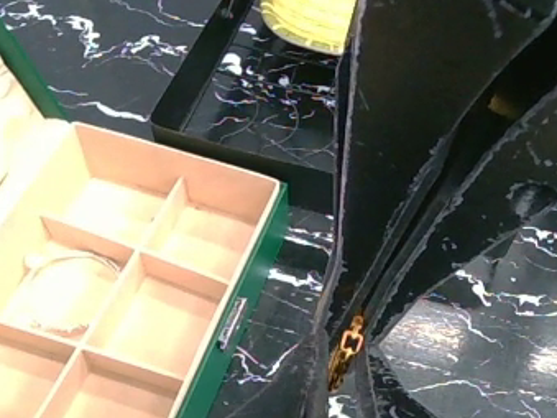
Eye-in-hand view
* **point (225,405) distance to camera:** 430 millimeters
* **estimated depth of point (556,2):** 68 millimeters
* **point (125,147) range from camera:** 500 millimeters
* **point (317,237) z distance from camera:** 510 millimeters
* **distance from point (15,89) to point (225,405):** 263 millimeters
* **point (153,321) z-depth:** 463 millimeters
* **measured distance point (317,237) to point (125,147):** 160 millimeters
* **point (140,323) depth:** 463 millimeters
